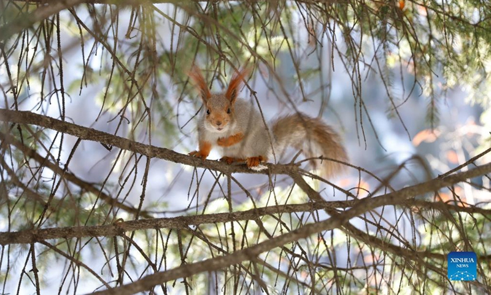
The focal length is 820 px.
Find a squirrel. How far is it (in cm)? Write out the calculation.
Pixel: (252, 132)
Opposite edges: (202, 112), (347, 157)
Apparent size = √((347 - 202)² + (157 - 112)²) = 152 px
True size ≈ 22.0 cm
Distance from the camera = focal length × true size / apparent size = 820 × 22.0 / 152 = 118.7 cm
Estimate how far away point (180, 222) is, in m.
0.95
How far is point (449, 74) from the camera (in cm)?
113.2
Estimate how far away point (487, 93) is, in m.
1.26
